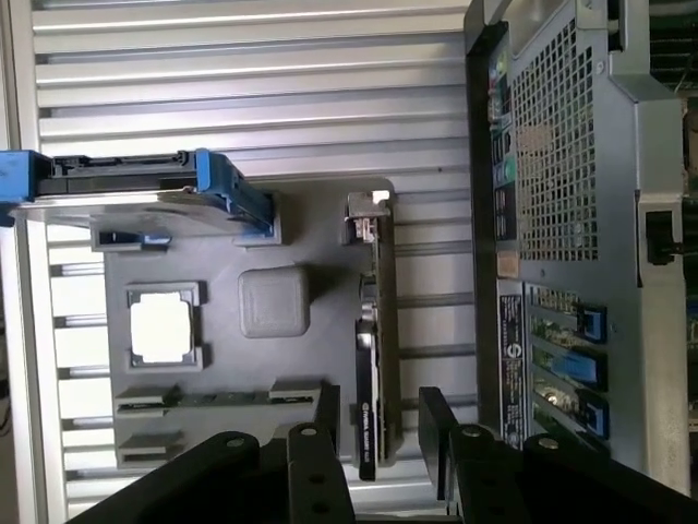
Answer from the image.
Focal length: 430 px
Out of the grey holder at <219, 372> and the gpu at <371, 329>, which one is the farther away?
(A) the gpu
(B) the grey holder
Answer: (B) the grey holder
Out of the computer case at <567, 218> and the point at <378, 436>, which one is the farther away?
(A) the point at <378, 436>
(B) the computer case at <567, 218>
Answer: (A) the point at <378, 436>
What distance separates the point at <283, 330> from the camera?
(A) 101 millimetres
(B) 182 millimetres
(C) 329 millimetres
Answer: (B) 182 millimetres
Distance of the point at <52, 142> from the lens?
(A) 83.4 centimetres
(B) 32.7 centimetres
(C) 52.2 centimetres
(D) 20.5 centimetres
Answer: (B) 32.7 centimetres
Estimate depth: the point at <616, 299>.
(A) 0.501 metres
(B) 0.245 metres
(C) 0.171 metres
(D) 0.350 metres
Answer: (C) 0.171 metres
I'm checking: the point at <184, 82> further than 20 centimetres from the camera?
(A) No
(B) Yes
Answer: (B) Yes
